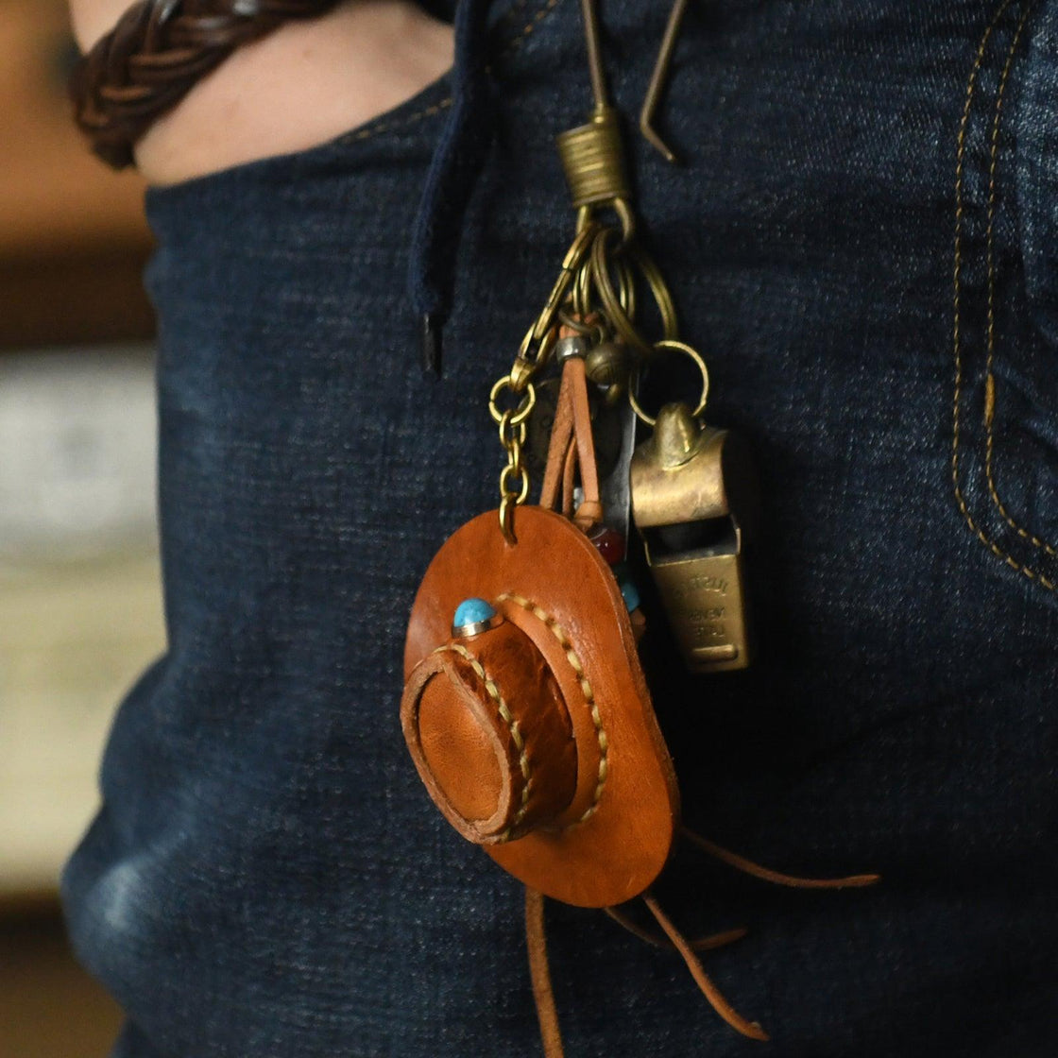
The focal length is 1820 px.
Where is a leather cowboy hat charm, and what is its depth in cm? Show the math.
Location: (537, 710)
Edge pixels: (477, 520), (601, 904)
Size in pixels = sqrt((601 - 477)**2 + (904 - 520)**2) = 404 px
Actual size ~ 7.2 cm
Depth = focal length * actual size / size in pixels = 1820 * 7.2 / 404 = 32.4 cm
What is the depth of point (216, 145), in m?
0.379
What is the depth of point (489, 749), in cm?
32.1
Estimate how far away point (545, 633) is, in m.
0.328
